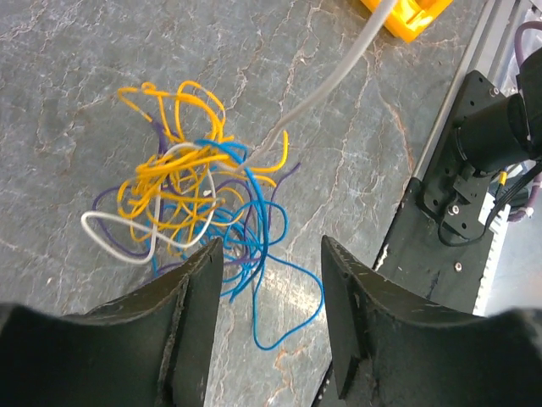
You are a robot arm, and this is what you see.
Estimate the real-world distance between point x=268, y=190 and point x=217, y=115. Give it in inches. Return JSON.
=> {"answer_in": 2.8}
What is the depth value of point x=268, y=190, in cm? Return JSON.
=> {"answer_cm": 26.5}
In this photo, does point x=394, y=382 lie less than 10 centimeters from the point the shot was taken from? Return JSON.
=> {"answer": true}
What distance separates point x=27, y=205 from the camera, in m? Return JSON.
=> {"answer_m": 0.203}
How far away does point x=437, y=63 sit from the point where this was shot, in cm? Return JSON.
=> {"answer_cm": 37.7}
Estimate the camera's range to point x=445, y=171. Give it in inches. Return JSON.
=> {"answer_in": 13.1}
